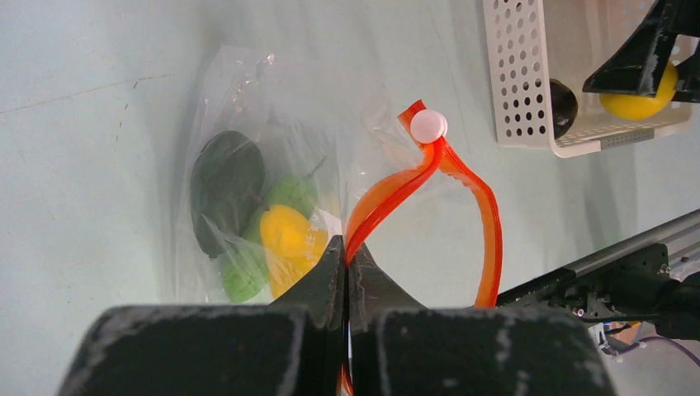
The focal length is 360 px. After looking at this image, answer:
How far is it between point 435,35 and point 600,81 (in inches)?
6.84

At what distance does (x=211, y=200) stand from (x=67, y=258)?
12.0 cm

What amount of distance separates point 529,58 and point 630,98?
0.356 feet

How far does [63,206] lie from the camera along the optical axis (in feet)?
0.918

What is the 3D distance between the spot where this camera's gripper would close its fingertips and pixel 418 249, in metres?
0.254

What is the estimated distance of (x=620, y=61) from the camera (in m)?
0.334

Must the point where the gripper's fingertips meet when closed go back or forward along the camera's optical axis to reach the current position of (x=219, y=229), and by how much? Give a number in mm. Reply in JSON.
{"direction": "forward", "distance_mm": 167}

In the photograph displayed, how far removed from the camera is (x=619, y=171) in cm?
48.0

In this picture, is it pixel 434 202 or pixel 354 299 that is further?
pixel 434 202

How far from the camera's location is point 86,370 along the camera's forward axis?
31 mm

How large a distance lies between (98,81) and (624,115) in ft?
1.603

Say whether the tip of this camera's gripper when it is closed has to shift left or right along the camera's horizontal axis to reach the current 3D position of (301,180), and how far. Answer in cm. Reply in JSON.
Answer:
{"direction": "left", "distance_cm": 4.7}

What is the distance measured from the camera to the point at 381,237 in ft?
1.227

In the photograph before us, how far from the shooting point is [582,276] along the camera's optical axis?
1.526 ft

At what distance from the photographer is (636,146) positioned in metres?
0.486

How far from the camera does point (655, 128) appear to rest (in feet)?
1.229

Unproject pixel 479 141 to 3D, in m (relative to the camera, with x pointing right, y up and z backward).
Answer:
(0.143, 0.065, -0.402)

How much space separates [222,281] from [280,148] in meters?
0.134

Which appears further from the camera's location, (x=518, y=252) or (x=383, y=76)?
(x=518, y=252)

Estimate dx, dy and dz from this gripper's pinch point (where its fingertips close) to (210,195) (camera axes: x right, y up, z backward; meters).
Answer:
(-0.123, 0.022, -0.163)

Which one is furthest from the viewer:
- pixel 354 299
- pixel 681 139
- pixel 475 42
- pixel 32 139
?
pixel 681 139

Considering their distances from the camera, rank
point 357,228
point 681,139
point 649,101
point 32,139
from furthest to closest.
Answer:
point 681,139 → point 649,101 → point 32,139 → point 357,228

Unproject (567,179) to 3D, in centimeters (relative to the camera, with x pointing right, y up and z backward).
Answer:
(27.5, 2.4, -45.1)

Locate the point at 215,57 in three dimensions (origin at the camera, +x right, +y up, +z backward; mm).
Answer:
(-118, 122, -306)

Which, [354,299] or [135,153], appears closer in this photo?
[354,299]

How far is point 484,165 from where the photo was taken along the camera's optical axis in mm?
408

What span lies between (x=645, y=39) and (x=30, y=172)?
1.712ft
